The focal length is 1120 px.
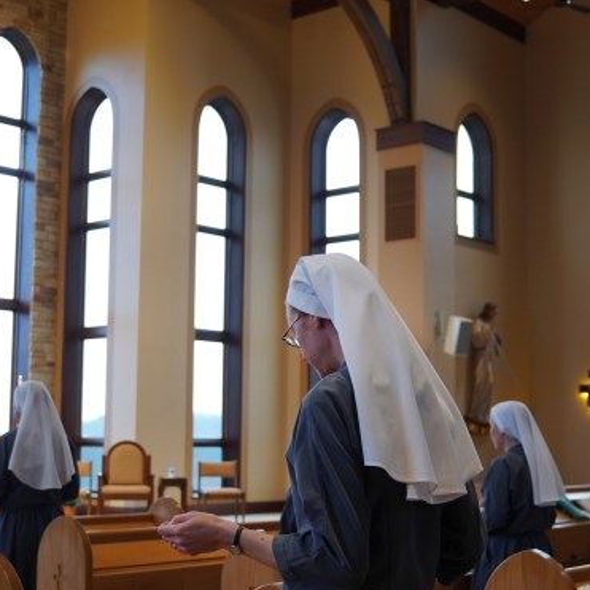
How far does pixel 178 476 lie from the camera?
13.0 meters

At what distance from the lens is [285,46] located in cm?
1482

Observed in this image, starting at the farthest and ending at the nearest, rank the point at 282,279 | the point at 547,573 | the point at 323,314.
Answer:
the point at 282,279
the point at 547,573
the point at 323,314

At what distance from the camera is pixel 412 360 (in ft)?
7.16

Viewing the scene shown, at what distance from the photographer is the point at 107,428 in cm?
1295

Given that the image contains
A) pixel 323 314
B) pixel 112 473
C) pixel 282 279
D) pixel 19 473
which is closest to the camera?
pixel 323 314

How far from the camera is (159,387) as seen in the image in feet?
42.5

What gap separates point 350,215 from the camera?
1429 centimetres

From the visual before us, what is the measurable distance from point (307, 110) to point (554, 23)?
3667mm

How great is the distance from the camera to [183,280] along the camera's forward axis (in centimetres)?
1337

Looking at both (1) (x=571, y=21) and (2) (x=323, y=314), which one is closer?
(2) (x=323, y=314)

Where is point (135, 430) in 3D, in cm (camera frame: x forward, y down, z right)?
(1262, 152, -179)

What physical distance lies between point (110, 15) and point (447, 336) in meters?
5.60

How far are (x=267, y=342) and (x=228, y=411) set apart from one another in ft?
3.32

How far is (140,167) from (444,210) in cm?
361

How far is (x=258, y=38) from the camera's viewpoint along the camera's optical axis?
14436 millimetres

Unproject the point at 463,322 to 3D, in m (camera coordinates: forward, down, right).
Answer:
(13.40, 0.33, 2.03)

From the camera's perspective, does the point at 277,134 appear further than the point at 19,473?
Yes

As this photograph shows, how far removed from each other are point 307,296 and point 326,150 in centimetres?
1261

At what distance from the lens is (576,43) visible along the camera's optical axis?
14991mm

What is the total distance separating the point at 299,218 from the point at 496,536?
29.8 ft

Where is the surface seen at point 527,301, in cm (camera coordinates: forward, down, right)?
(1513, 9, 316)
